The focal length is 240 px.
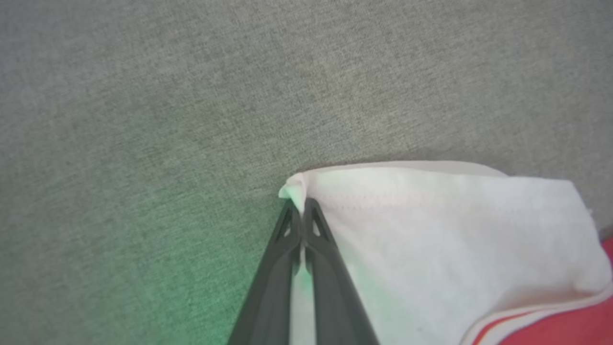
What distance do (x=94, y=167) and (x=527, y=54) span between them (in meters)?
0.226

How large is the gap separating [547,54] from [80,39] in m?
0.241

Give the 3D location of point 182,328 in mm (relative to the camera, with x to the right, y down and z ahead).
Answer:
(-56, 75, 104)

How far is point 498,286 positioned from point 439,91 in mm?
102

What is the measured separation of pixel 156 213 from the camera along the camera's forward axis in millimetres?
102

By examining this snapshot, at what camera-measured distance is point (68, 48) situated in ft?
0.329

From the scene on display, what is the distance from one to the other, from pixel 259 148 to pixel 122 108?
6.3 cm

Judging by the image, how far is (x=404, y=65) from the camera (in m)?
0.115

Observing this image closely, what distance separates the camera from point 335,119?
0.362ft

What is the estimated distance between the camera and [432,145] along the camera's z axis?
11.5 centimetres

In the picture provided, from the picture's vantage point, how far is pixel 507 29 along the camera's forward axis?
12.3cm

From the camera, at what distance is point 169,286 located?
0.337 ft

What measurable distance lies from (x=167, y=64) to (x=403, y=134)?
0.114m

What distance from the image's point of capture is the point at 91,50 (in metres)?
0.101

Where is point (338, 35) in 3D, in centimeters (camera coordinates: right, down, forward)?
(1.6, -6.2, 11.2)

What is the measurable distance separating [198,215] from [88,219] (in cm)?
4.9

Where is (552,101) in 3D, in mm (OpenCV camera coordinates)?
(138, -35, 124)

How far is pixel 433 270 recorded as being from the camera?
0.109 m
